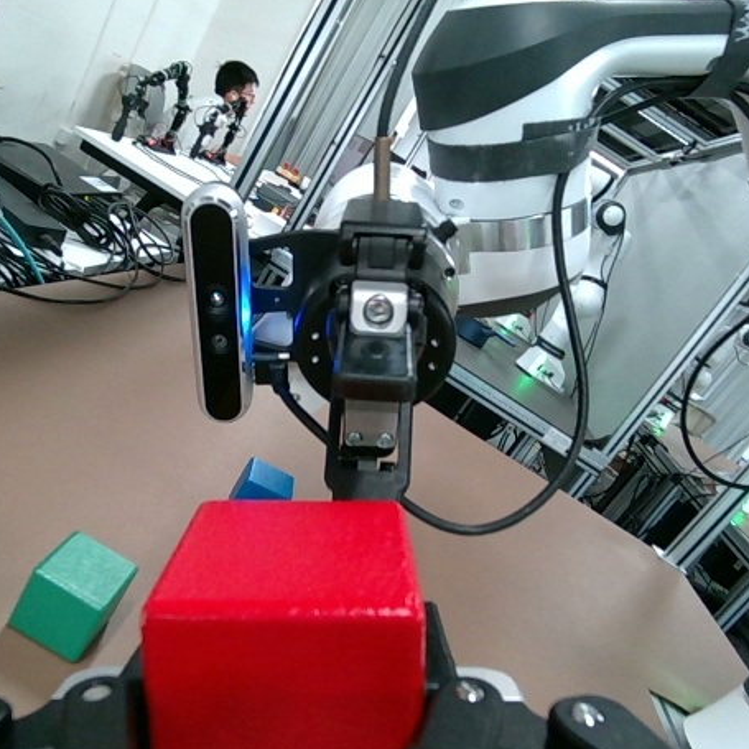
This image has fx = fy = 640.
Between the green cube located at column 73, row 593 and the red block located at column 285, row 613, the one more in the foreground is the red block.
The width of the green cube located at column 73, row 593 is 53 mm.
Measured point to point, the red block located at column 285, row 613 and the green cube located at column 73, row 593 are 331 mm apart.
